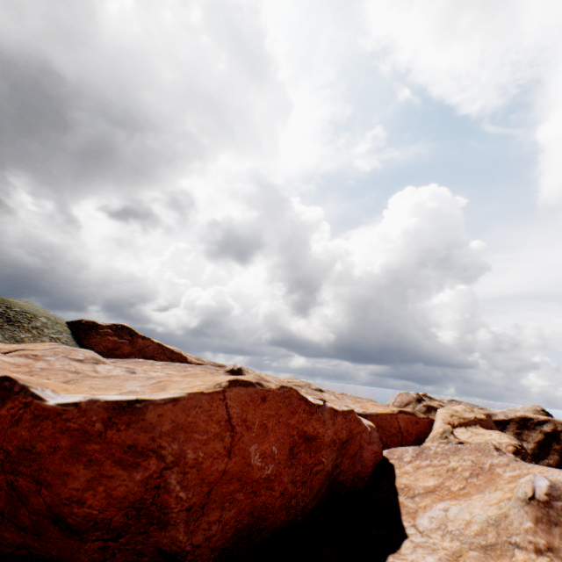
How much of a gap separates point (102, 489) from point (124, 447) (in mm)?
1685

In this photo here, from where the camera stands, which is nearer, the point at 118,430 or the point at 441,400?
the point at 118,430

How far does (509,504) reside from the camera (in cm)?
1535

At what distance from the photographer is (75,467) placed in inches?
407

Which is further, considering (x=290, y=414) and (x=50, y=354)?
(x=50, y=354)

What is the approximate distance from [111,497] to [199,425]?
12.5 feet

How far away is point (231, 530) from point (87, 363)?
14.8 meters

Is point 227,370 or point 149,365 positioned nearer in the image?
point 227,370

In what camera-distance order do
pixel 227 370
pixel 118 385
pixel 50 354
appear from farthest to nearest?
pixel 227 370, pixel 50 354, pixel 118 385

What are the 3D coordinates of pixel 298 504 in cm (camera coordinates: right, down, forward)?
(104, 1357, 1706)

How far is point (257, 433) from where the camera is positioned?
14344 millimetres

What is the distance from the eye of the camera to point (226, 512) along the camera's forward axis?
44.3 feet

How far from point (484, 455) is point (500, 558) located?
958 cm

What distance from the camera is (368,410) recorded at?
126ft

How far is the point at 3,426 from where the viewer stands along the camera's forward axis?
10086 mm

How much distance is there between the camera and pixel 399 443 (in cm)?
3578

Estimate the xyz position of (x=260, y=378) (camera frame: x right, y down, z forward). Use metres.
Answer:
(-1.21, 5.69, 16.48)

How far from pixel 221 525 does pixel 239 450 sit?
11.6ft

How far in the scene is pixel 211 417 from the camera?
1280cm

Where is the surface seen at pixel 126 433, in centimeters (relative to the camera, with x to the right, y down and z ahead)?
(-587, 580, 1070)

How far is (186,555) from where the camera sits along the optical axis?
1220cm

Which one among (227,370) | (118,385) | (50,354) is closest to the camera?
(118,385)

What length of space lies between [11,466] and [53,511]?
2.30 m
